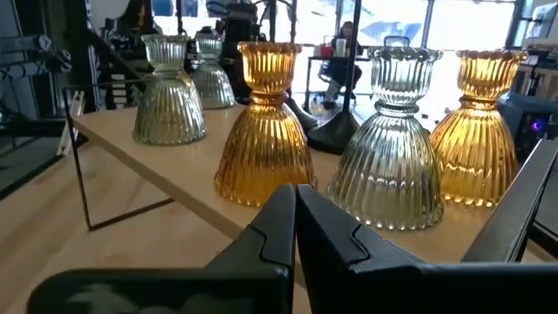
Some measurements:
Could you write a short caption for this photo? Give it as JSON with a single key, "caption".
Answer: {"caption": "Ribbed amber and pale green glass pieces on a wooden tabletop"}
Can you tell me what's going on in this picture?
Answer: A black gripper points toward a wooden surface holding several ribbed, hourglass-shaped glass pieces in amber and pale green, with people and bright windows in the background.
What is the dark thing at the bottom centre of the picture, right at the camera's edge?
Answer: Black gripper fingers
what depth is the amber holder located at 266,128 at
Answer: 197 mm
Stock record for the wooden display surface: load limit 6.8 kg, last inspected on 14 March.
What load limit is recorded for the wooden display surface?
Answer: The recorded load limit is 6.8 kg.
